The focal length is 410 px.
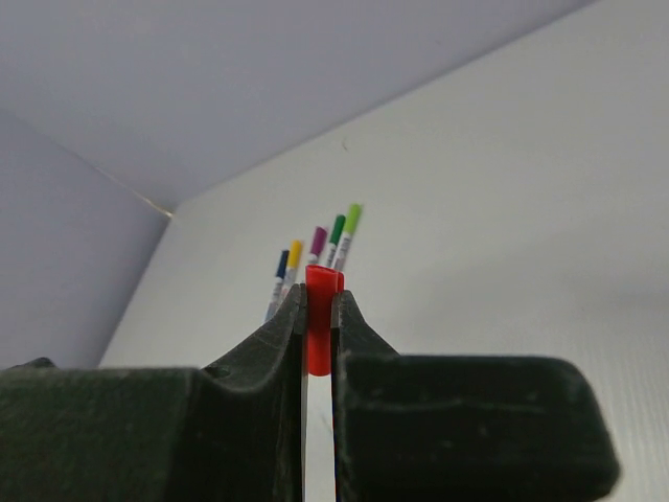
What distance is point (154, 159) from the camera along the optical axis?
80.2 cm

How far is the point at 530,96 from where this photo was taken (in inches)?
17.22

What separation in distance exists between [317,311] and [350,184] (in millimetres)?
422

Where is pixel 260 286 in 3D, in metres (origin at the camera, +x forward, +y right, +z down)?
(0.550, -0.109, 0.051)

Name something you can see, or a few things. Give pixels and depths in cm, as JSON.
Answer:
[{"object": "red cap", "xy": [325, 279], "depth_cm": 14.4}]

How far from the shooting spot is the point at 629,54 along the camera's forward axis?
387mm

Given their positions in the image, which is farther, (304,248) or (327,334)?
(304,248)

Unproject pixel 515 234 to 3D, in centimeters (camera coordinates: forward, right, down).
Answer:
(35.7, 15.1, -1.2)

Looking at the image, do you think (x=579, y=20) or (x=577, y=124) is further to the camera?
(x=579, y=20)

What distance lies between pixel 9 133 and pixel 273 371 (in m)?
0.921

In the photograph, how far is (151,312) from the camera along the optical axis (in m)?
0.705

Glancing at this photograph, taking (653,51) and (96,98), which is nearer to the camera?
(653,51)

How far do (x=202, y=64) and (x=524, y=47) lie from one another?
0.445 m

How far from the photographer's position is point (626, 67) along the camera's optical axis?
0.382 m

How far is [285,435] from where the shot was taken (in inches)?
3.36

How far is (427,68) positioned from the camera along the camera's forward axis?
55.9cm

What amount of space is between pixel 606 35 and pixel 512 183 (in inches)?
7.70

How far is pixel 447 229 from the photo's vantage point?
1.333 ft
